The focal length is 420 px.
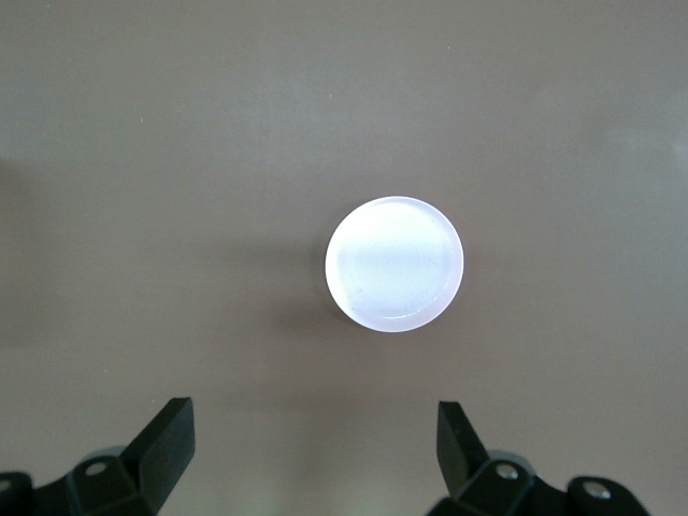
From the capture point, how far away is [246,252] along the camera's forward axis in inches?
22.14

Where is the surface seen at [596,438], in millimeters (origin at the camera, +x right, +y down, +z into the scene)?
(383, 274, 633)

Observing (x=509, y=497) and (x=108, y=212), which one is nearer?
(x=509, y=497)

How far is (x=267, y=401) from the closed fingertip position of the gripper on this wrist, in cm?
47.4

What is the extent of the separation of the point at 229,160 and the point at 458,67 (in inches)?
12.55

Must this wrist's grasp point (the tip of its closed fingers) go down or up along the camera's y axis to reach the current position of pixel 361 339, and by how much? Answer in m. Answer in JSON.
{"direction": "down", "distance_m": 0.053}

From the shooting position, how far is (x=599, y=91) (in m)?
0.543

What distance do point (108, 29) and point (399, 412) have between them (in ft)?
2.096

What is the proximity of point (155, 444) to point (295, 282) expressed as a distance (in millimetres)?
454

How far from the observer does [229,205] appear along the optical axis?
55.0 centimetres

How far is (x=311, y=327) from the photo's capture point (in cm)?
58.5

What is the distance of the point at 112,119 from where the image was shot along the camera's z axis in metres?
0.525

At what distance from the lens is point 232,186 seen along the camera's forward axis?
54.6 cm

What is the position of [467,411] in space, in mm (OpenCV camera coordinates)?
(179, 225, 617)

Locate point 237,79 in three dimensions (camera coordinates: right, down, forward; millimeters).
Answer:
(-139, -228, 523)

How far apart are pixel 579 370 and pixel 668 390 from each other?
14.5cm

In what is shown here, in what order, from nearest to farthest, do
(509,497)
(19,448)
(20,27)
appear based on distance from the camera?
1. (509,497)
2. (20,27)
3. (19,448)

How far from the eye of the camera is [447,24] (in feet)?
1.711

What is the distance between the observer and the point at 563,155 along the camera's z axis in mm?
556

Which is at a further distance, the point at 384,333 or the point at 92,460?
the point at 384,333

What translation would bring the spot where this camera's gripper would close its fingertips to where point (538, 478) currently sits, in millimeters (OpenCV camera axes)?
(60, -3, -57)

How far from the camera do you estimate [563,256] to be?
0.581 metres

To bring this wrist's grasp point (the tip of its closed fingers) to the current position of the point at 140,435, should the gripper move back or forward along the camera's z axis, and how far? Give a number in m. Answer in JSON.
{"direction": "back", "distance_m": 0.041}

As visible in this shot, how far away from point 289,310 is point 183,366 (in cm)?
17.3

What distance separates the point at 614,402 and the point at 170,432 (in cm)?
69.5

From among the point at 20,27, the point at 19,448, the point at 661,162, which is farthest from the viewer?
the point at 19,448

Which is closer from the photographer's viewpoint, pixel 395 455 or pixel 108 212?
pixel 108 212
